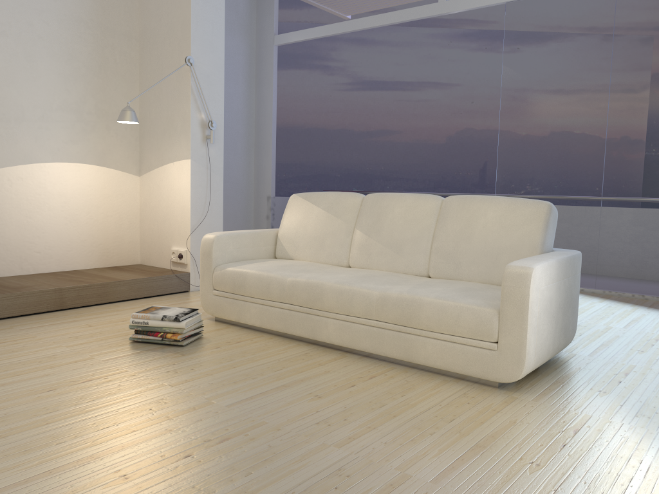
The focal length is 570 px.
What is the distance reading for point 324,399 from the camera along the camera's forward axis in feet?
7.71

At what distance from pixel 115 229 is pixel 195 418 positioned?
3206 millimetres

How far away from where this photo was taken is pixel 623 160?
5.01 metres

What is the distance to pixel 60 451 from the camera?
183 cm

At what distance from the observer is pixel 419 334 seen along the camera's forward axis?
2751 mm

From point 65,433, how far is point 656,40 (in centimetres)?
521

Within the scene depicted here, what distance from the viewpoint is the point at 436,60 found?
10.9 m

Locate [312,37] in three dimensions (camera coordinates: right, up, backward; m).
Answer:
(-0.21, 2.58, -7.04)

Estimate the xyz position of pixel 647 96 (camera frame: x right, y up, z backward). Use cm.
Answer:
(271, 129, -487)

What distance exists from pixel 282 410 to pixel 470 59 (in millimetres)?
10029

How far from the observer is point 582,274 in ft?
17.3

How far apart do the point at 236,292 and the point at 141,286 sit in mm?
1184

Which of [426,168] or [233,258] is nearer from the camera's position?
[233,258]

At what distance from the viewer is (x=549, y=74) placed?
17.6 ft

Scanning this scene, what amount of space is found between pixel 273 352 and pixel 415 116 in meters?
8.70

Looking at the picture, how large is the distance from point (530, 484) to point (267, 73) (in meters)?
6.71

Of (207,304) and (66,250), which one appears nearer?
(207,304)

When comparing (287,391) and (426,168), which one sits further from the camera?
(426,168)

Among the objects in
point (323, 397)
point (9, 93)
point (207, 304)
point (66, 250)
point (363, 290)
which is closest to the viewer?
point (323, 397)

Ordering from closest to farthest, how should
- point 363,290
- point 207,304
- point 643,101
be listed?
point 363,290 → point 207,304 → point 643,101

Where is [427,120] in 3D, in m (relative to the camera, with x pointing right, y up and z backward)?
(1.88, 2.43, -10.95)

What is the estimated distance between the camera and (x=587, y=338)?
350 centimetres

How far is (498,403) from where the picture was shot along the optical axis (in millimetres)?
2360
